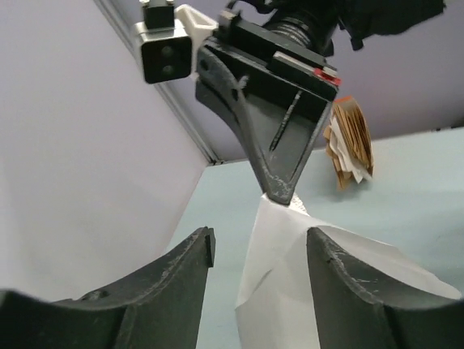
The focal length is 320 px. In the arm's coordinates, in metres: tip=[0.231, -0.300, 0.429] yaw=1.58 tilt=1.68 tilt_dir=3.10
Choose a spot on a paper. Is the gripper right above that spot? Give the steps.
Paper: pixel (274, 308)
Where the gripper would land: (293, 284)
Offset right in the image ≈ -0.015 m
Offset up in the image ≈ -0.008 m
Image right, in the arm's axes = (cos(yaw), sin(yaw)) = (cos(1.58), sin(1.58)) = (-0.009, 1.000)
Image up, in the arm's axes = (-sin(yaw), cos(yaw)) = (-1.000, -0.009)
Move = offset right * image right + offset up * image up = -0.015 * (-0.009, 1.000) + (-0.008) * (-1.000, -0.009) = (0.008, -0.015) m
Goal = tip + move = (0.231, -0.300) + (0.008, -0.015) = (0.239, -0.315) m
Distance to move = sqrt(0.008^2 + (-0.015)^2) = 0.017 m
Lined up (within 0.02 m)? 0.017 < 0.02, so yes
